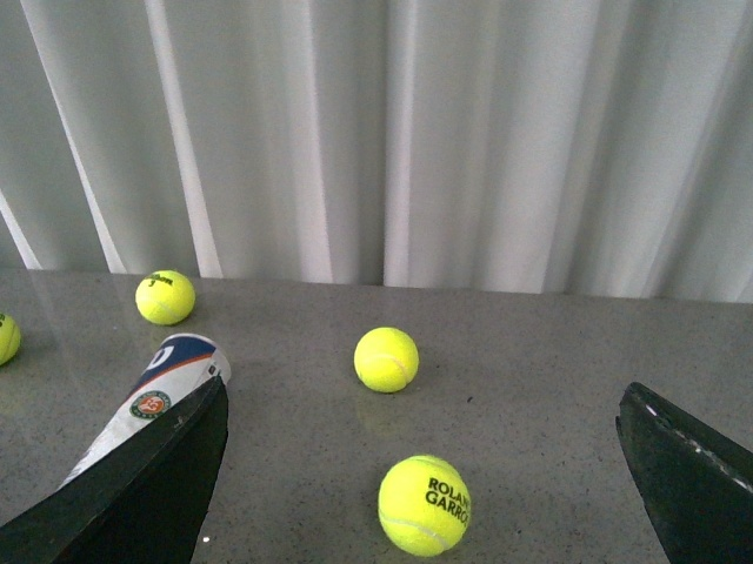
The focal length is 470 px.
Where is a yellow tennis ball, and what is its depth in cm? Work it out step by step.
Location: (425, 498)
Edge pixels: (383, 525), (464, 485)
Apparent size = √((464 - 383)² + (525 - 485)²) = 90 px
Physical size ≈ 6.4 cm
Depth = focal length · physical size / apparent size = 470 · 6.4 / 90 = 33.4 cm
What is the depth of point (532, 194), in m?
0.607
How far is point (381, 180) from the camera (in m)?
0.644
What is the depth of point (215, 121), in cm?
58.9
